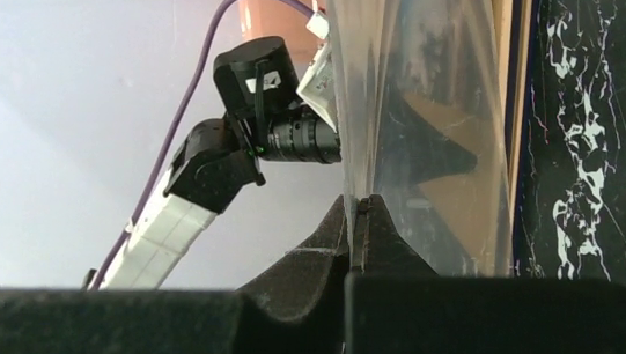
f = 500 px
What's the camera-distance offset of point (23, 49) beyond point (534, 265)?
about 419 millimeters
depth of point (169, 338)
about 34 millimeters
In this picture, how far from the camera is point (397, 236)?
about 105 millimeters
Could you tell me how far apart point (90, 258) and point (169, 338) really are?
about 978 millimeters
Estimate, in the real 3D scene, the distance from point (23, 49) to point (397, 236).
about 887 millimeters
